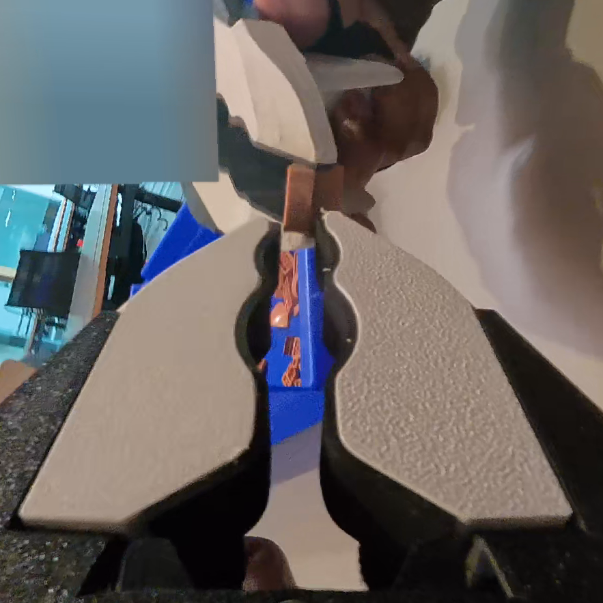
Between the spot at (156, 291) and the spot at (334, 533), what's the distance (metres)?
About 0.304 m
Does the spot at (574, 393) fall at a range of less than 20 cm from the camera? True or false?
True
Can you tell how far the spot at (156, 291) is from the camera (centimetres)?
About 10.0 cm
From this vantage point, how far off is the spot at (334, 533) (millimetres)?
About 362 mm
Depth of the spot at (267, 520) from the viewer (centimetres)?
About 43.8 cm
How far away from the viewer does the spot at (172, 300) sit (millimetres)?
About 98 mm
